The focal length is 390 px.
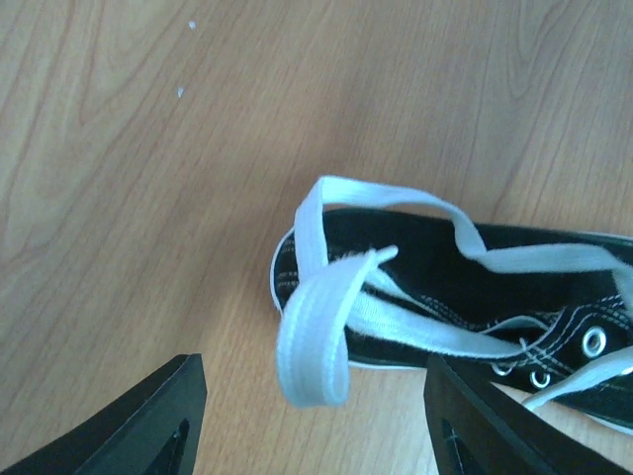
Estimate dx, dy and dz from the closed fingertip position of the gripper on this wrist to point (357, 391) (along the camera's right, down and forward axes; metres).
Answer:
(0.019, 0.031, 0.072)

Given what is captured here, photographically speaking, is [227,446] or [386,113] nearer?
[227,446]

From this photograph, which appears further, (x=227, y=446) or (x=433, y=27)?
(x=433, y=27)

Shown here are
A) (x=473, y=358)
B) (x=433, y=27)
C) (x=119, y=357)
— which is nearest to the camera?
(x=473, y=358)

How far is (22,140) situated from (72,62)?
41 millimetres

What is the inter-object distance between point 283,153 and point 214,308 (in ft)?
0.251

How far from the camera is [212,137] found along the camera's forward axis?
17.6cm

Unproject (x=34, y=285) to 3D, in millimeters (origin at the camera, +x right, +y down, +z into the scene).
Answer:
(-110, 18, 151)

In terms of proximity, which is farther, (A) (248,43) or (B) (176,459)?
(A) (248,43)

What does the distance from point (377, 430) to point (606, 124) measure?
0.697 feet

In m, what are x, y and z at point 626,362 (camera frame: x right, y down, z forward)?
(0.090, 0.035, 0.110)

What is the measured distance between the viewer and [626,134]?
22.2cm

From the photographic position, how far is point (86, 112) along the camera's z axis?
0.547ft

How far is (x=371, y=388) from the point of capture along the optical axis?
169mm

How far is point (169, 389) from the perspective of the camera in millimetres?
79

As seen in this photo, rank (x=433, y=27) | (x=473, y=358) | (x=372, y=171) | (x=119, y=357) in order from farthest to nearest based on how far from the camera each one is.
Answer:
(x=433, y=27), (x=372, y=171), (x=119, y=357), (x=473, y=358)

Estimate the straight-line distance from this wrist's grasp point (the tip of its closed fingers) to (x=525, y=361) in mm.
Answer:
71

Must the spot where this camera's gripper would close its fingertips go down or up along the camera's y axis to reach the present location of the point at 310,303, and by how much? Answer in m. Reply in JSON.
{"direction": "up", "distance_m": 0.019}

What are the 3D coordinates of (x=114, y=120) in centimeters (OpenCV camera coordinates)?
(-8.7, -5.2, 16.8)

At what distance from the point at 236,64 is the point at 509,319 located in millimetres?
162

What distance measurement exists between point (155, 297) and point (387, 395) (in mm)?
108

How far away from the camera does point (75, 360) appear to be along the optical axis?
5.87 inches

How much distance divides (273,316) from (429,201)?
8.1 cm

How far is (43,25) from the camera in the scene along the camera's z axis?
0.170 metres

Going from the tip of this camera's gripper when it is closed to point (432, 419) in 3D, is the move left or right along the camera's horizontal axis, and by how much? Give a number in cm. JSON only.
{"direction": "right", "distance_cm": 2.9}

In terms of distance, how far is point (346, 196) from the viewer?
0.149 meters

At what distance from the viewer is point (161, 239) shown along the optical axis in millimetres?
163
